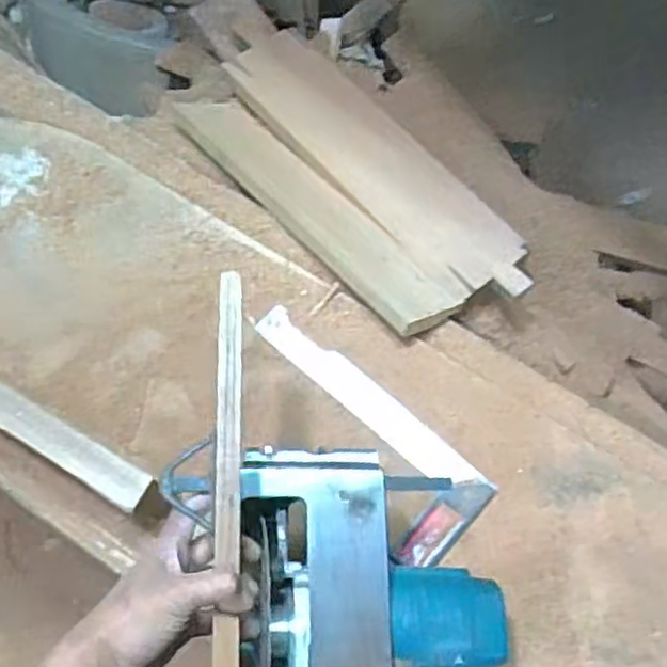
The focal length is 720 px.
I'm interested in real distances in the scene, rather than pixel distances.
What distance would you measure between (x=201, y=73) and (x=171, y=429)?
655 mm

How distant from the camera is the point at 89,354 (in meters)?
0.786

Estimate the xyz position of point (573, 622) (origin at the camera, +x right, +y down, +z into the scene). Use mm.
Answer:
(233, 281, 692)

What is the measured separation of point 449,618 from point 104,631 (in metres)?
0.269

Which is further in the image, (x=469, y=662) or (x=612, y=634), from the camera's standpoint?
(x=612, y=634)

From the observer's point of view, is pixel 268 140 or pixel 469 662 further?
pixel 268 140

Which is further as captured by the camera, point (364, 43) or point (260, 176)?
point (364, 43)

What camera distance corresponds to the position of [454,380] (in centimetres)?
77.9

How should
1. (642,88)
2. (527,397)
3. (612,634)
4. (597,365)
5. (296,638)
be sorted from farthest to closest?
1. (642,88)
2. (597,365)
3. (527,397)
4. (612,634)
5. (296,638)

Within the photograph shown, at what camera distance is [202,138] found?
0.909m

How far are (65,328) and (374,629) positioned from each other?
47.9cm

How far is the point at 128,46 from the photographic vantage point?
1391mm

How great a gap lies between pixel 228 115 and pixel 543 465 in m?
0.584

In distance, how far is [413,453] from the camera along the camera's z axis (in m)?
0.756

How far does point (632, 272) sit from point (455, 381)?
21.05 inches

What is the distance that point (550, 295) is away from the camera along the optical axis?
0.955 metres

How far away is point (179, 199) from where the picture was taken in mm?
851

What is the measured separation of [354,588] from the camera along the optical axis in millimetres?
553

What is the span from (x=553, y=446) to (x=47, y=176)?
2.147ft

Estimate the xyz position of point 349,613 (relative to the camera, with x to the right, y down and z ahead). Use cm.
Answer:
(1.2, 21.6, 54.7)

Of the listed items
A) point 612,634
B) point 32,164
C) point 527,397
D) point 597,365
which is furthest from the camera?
point 597,365

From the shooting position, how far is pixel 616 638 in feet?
2.254

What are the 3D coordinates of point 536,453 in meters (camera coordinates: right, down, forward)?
(0.211, 0.124, 0.748)
